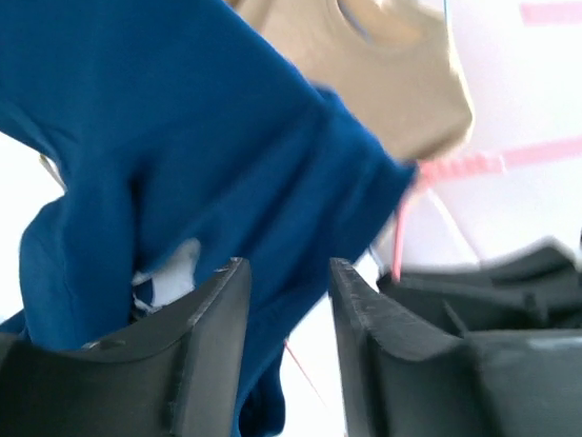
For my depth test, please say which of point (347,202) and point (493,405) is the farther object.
point (347,202)
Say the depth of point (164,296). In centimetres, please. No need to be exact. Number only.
23
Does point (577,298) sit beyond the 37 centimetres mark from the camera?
No.
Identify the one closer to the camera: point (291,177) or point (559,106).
point (291,177)
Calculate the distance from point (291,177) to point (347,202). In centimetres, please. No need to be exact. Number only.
3
